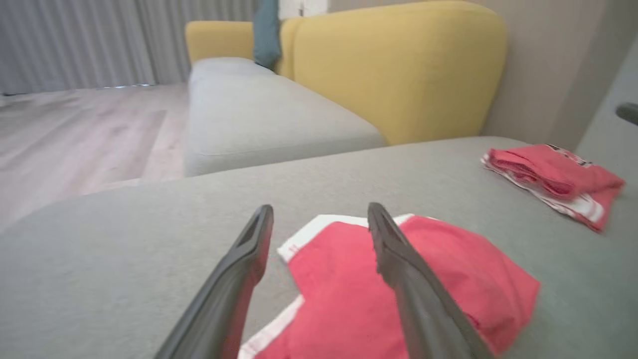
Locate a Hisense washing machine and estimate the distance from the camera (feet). not found
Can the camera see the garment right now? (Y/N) Y
